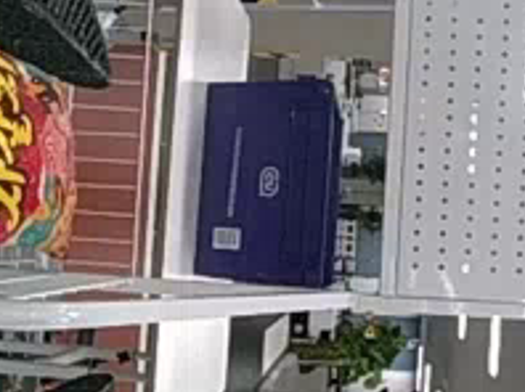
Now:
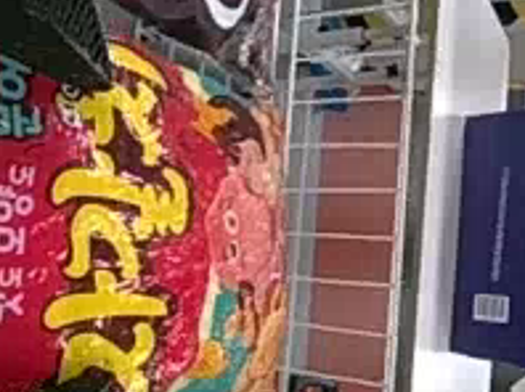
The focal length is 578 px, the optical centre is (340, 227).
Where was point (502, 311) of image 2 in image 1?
[235, 240]
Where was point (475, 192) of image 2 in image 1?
[215, 146]
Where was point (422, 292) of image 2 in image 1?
[170, 224]
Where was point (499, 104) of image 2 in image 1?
[240, 74]
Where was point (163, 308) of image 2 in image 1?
[23, 179]
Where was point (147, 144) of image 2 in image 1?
[14, 103]
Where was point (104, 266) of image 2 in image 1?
[0, 156]
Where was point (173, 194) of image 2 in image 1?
[25, 127]
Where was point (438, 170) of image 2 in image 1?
[184, 127]
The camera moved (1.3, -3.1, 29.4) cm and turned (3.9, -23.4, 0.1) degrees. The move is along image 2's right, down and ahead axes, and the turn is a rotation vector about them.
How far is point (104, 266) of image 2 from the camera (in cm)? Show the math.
In image 1: (0, 156)
Lens distortion: small
Corrected for the turn = (0, 156) rotated by (-3.9, 23.4, -0.1) degrees = (269, 203)
Disparity in x = 269 − 104 = 165 px
Pixels from centre = 269 − 340 = -71 px
Depth = (focal length × move right − pixels from centre × move ahead) / disparity = (578 × 1.3 − (-71) × 29.4) / 165 = (751.4 − (-2087.4)) / 165 = 2838.8 / 165 = 17.2 cm
